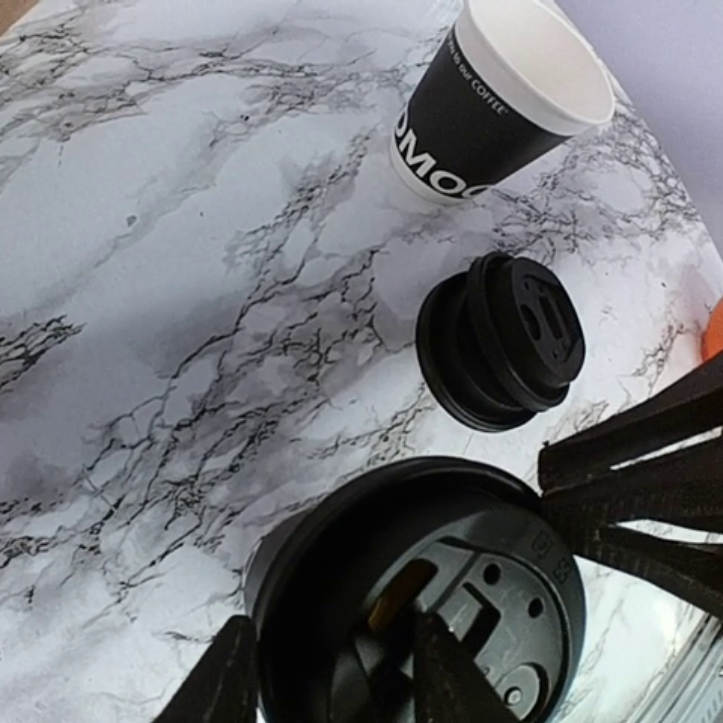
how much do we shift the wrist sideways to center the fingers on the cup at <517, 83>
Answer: 3.0 inches to the right.
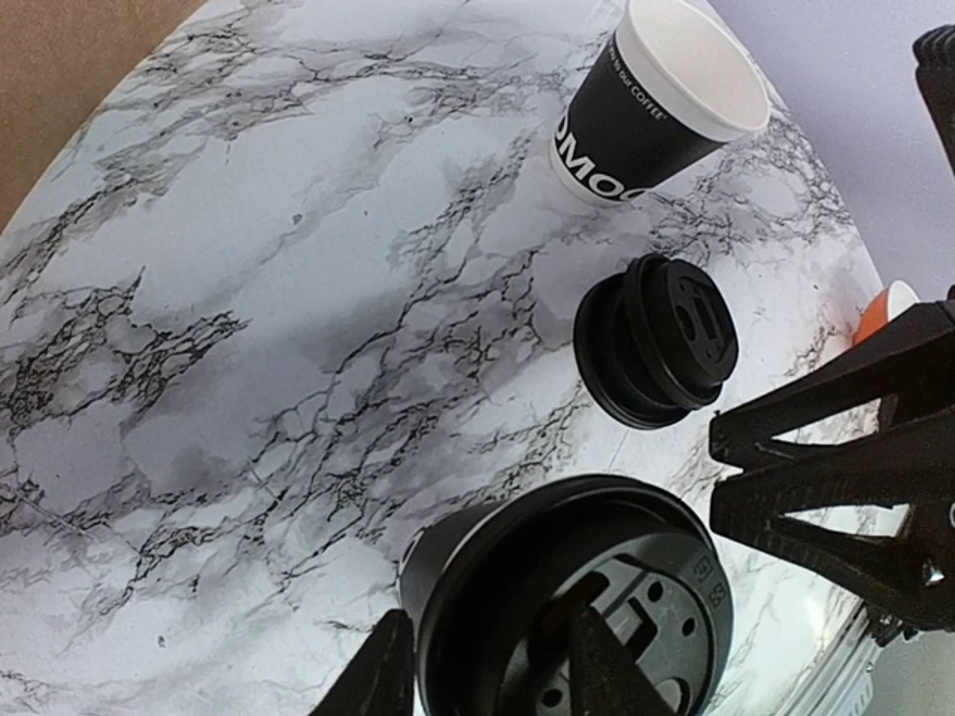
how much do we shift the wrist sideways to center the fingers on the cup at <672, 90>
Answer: 3.0 inches to the right.
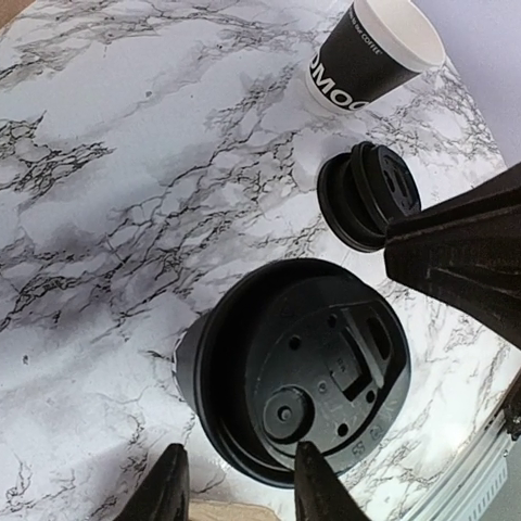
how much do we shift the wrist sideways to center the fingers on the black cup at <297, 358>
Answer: 0.7 inches to the right.
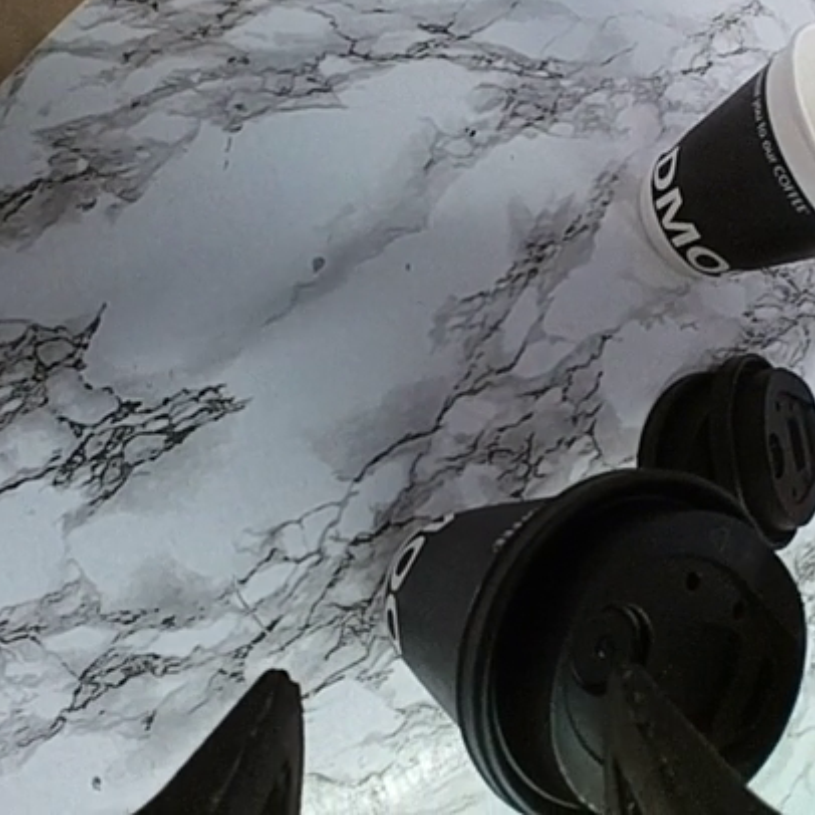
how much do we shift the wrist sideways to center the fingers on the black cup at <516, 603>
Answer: 0.5 inches to the right.
